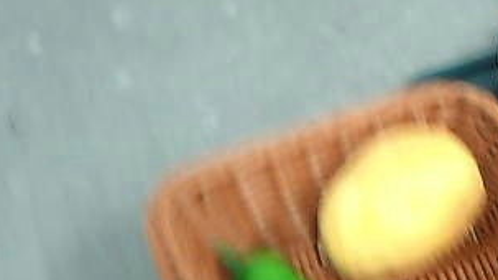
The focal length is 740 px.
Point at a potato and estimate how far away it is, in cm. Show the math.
Pixel: (406, 196)
Edge pixels: (327, 256), (469, 149)
Span in the image = √((469 − 327)² + (256 − 149)²) = 178 px
Real span ≈ 8.9 cm
Distance from the camera = focal length × real span / span in the image = 740 × 8.9 / 178 = 37.0 cm
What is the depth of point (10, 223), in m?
0.44
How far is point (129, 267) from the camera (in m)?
0.42
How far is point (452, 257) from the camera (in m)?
0.40
